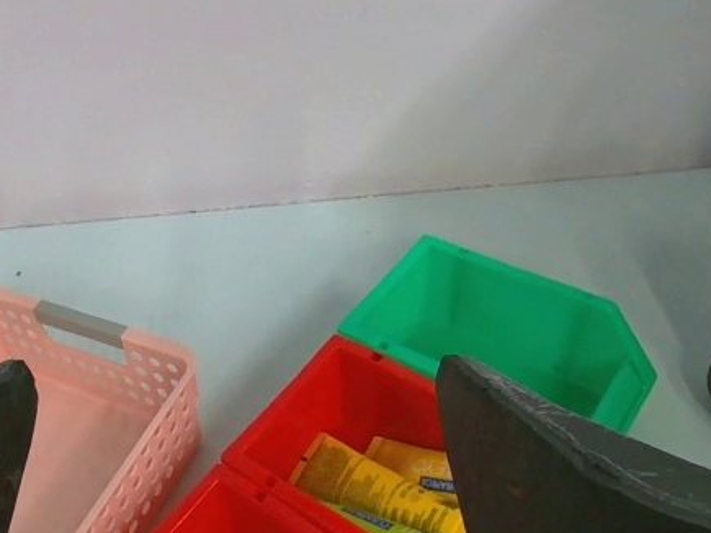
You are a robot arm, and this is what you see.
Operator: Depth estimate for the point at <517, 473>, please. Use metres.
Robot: I'd say 0.111 m.
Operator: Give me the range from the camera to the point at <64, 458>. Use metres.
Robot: Roughly 0.487 m.
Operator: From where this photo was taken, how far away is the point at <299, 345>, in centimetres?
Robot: Estimated at 57.8 cm.
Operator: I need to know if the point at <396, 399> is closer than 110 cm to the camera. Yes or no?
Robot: Yes.
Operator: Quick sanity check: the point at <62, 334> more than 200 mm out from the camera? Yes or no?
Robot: Yes.
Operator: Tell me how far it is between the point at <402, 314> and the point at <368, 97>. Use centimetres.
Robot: ~22.9 cm
